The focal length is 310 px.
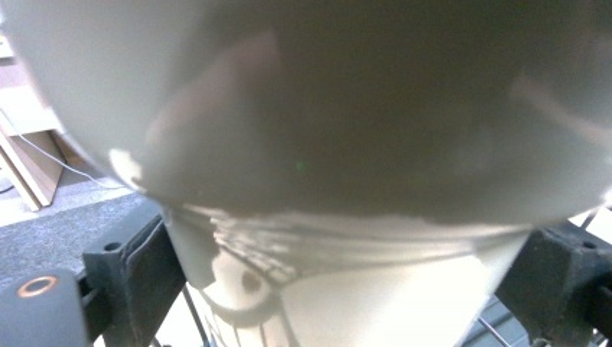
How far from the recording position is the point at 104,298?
0.066 m

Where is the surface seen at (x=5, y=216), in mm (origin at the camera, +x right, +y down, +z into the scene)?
(-1208, 170, 1249)

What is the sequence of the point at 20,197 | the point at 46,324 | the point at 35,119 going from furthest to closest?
the point at 20,197, the point at 35,119, the point at 46,324

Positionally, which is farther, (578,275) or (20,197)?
(20,197)

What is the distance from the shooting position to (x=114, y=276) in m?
0.065

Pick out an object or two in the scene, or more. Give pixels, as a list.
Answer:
- tumbler (325, 145)

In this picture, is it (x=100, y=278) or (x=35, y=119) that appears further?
(x=35, y=119)

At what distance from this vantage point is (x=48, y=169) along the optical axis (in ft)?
4.424

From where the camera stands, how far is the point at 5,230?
3.899ft

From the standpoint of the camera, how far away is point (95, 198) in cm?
134.3

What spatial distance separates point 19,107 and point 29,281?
1436 mm

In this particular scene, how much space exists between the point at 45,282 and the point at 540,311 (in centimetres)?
10.7

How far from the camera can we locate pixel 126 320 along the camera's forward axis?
0.068 metres

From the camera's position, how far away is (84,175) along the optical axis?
1.468 m

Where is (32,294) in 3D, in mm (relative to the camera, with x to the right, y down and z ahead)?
(-52, 23, 59)

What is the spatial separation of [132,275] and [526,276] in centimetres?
9.0

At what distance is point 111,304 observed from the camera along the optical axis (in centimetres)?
6.7
